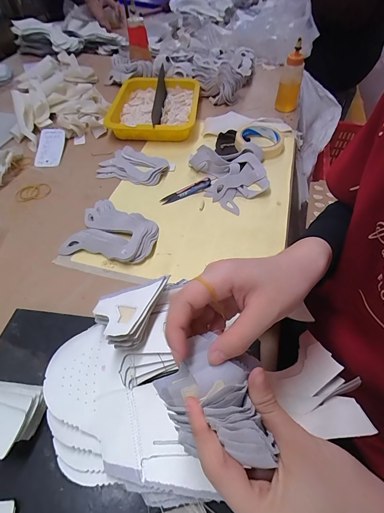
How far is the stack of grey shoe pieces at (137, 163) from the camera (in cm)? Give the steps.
Edges: (100, 163), (164, 174)
Real size parallel to the image plane ~ 13.3 cm
Size in the image = sqrt((164 - 100)**2 + (174 - 163)**2) = 65 px
Focal length ~ 270 px
Distance = focal length * real size / size in the image = 270 * 13.3 / 65 = 55.2 cm
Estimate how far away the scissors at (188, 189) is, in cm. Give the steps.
Edges: (161, 204), (211, 180)
Real size parallel to the image plane ~ 10.2 cm
Size in the image = sqrt((211 - 161)**2 + (204 - 180)**2) = 55 px
Distance = focal length * real size / size in the image = 270 * 10.2 / 55 = 50.1 cm
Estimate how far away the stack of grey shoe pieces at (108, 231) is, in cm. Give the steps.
Edges: (66, 239), (153, 249)
Real size parallel to the image plane ~ 14.1 cm
Size in the image = sqrt((153 - 66)**2 + (249 - 239)**2) = 88 px
Distance = focal length * real size / size in the image = 270 * 14.1 / 88 = 43.3 cm
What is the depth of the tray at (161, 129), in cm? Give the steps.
Edges: (107, 112), (197, 112)
Real size parallel to the image plane ~ 22.8 cm
Size in the image = 197 - 107 = 90 px
Distance = focal length * real size / size in the image = 270 * 22.8 / 90 = 68.4 cm
